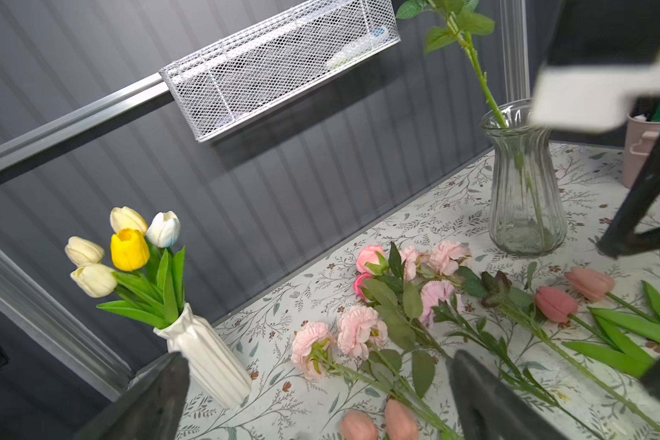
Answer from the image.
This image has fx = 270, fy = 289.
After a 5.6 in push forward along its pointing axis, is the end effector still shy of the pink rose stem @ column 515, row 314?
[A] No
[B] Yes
[B] Yes
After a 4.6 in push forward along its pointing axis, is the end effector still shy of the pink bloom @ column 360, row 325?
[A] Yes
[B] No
[A] Yes
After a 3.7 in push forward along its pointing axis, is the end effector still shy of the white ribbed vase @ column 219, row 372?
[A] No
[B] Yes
[B] Yes
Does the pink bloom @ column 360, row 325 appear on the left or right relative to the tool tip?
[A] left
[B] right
[B] right
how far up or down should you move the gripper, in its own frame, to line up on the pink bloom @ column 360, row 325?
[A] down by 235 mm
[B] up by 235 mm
[A] down by 235 mm
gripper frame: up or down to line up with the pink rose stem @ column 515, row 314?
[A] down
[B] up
[A] down
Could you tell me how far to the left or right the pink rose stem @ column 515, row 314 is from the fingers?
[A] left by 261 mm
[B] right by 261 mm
[B] right by 261 mm
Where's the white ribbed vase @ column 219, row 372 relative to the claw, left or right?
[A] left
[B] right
[A] left
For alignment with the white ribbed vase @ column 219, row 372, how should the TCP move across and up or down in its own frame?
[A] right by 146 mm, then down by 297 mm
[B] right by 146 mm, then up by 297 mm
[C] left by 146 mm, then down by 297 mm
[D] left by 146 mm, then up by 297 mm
[C] left by 146 mm, then down by 297 mm
